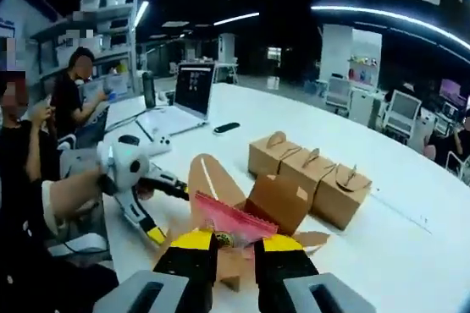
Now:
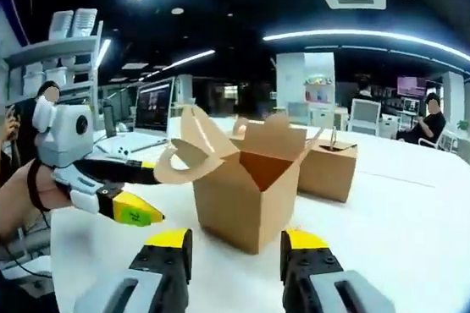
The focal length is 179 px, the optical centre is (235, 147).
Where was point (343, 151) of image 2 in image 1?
[353, 192]
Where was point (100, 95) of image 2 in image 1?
[138, 52]
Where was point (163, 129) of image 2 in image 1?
[203, 112]
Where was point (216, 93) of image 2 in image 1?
[259, 52]
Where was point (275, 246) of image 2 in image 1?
hidden
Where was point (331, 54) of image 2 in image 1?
[379, 35]
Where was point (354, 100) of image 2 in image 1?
[396, 91]
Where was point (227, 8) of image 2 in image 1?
out of view
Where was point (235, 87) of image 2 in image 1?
[279, 49]
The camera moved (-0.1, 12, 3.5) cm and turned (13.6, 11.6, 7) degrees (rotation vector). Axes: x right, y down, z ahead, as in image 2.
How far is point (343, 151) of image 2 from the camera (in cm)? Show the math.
Match in image 1: (353, 192)
Lens distortion: too large to triangulate
Depth ≈ 25.4 cm
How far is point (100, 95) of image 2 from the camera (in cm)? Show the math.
Match in image 1: (138, 52)
Lens distortion: too large to triangulate
Depth ≈ 416.1 cm
